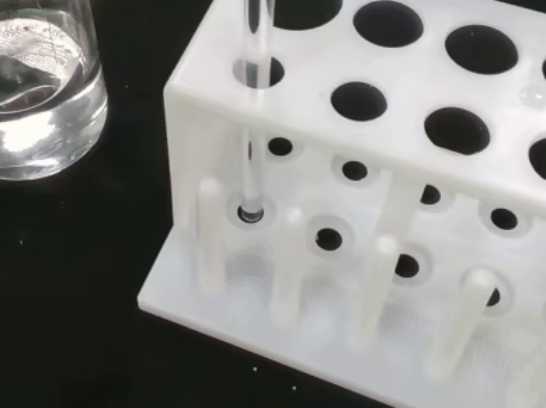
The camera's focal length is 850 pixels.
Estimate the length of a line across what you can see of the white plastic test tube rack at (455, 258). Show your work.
Actual size ≈ 13.2 cm
Edges: (385, 401), (490, 1)
Size in the image = √((490 - 385)² + (401 - 1)²) = 414 px
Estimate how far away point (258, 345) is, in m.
0.29
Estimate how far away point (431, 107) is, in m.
0.24
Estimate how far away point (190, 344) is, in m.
0.29
